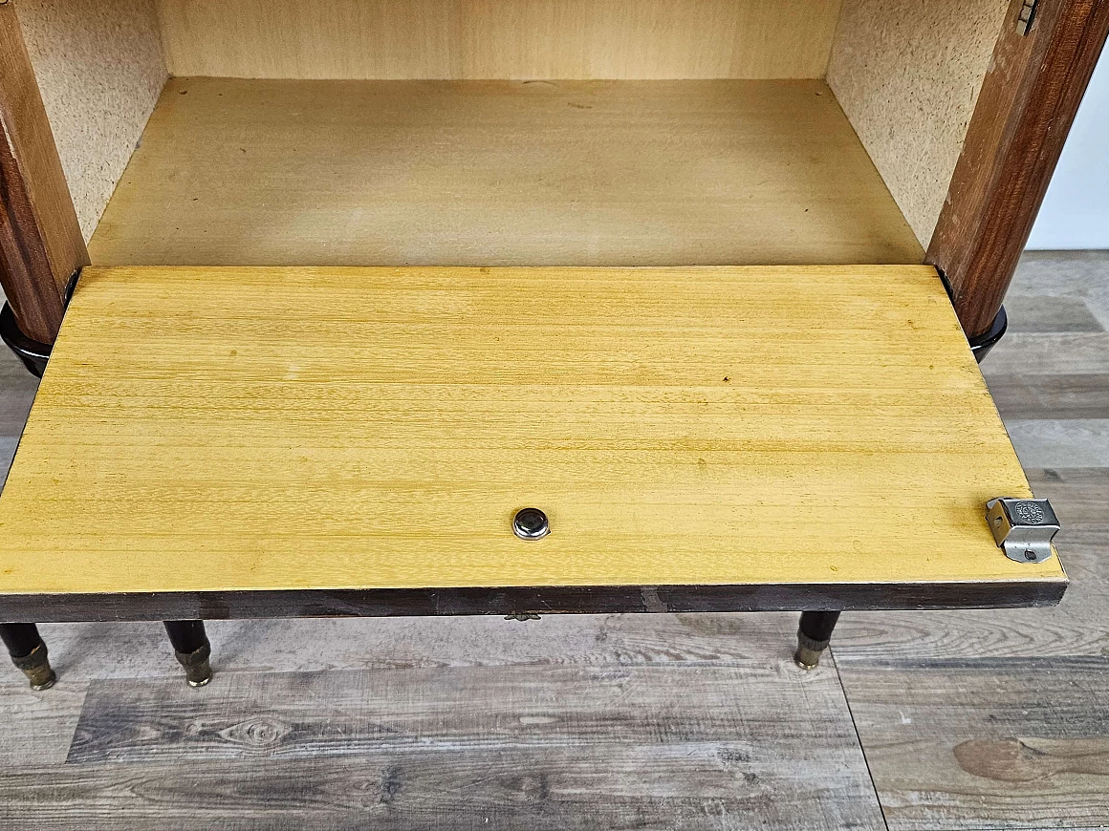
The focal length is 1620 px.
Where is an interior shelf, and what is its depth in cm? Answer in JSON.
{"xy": [500, 176], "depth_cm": 92.2}
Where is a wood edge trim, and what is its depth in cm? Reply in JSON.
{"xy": [507, 602], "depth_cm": 70.1}
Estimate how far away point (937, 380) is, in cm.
77.3
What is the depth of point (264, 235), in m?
0.870
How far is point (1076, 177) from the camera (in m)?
1.288
